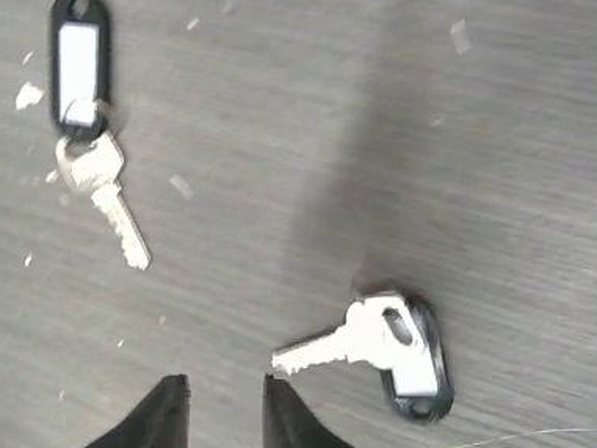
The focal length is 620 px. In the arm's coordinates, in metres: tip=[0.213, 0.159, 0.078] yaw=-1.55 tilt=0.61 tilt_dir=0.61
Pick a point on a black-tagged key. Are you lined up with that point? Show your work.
Black-tagged key: pixel (79, 16)
Going straight down, the gripper lands at: (299, 301)
Offset right in the picture ≈ -0.074 m
Offset up in the picture ≈ 0.090 m
Picture right, in the arm's axes = (cos(yaw), sin(yaw)) = (cos(-1.55), sin(-1.55)) = (0.021, -1.000)
Picture up, in the arm's axes = (-sin(yaw), cos(yaw)) = (1.000, 0.021)
Move = offset right × picture right + offset up × picture up = -0.074 × (0.021, -1.000) + 0.090 × (1.000, 0.021) = (0.088, 0.076) m
Target = tip + move = (0.213, 0.159) + (0.088, 0.076) = (0.301, 0.235) m
Distance to move = √(0.088² + 0.076²) = 0.116 m
Lined up (within 0.02 m)? 0.116 ≥ 0.02, so no
